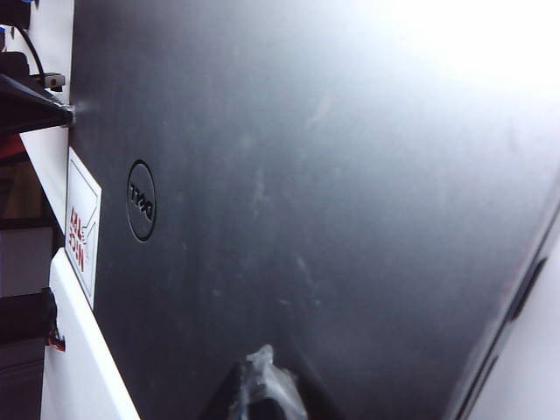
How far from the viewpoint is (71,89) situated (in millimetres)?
319

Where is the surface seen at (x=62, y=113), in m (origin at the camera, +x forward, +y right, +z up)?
(0.300, -0.167, 0.072)

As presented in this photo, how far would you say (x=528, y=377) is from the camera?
3.51 inches

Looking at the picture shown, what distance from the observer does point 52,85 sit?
12.40 inches

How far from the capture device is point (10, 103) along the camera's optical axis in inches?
11.31

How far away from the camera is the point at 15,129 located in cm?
28.9

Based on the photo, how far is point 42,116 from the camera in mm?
294

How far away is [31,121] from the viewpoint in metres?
0.292

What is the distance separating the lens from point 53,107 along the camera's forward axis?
29.5 centimetres

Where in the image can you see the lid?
(332, 174)
